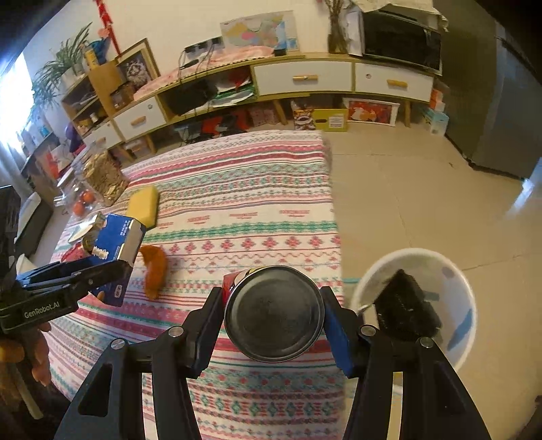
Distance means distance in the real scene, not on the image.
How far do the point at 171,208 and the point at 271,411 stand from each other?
1.063 feet

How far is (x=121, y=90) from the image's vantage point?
0.80 m

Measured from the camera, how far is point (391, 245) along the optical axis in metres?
0.56

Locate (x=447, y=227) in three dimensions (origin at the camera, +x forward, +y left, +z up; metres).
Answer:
(0.553, -0.630, 0.038)

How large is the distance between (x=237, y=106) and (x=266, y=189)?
92.8 cm

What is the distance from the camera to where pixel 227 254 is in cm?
25.6

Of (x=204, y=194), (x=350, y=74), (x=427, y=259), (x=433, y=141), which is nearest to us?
(x=427, y=259)

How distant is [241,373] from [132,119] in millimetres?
1355

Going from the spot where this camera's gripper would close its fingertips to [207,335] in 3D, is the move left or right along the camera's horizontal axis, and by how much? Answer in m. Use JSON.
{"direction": "left", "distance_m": 0.028}

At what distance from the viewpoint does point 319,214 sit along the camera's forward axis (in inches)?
10.89

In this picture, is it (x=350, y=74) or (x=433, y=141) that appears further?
(x=433, y=141)

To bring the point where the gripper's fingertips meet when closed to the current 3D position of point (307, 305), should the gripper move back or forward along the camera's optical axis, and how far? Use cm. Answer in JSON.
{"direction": "back", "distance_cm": 3.2}

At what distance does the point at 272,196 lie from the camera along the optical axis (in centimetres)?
30.0

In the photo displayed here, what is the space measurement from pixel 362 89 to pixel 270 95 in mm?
465

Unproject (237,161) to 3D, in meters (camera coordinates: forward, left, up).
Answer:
(0.363, 0.064, 0.140)

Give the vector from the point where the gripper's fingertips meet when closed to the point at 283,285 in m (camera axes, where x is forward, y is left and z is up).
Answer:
(-0.029, -0.004, 0.013)

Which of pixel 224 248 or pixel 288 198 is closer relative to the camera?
pixel 224 248

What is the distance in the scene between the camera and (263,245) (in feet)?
0.84

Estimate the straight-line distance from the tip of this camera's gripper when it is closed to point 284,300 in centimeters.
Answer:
3.2

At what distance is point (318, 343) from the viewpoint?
18.6 cm

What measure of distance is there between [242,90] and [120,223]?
96.9 centimetres

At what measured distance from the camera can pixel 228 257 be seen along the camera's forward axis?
0.836 feet

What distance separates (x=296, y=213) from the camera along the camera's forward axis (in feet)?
0.92

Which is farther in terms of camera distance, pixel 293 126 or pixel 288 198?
pixel 293 126

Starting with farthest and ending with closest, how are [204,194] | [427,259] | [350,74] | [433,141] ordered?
[433,141], [350,74], [204,194], [427,259]

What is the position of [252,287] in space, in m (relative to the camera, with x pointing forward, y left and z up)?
(0.100, 0.010, -0.024)

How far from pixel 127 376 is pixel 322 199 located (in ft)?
0.96
